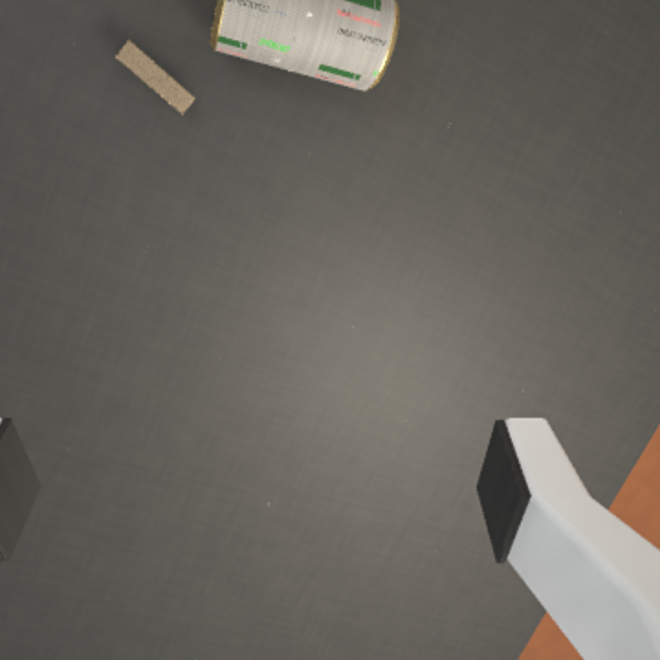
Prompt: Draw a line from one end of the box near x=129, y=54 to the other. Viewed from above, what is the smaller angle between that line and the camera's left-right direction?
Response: Roughly 42°.

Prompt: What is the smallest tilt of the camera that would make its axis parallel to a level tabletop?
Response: Roughly 66°.

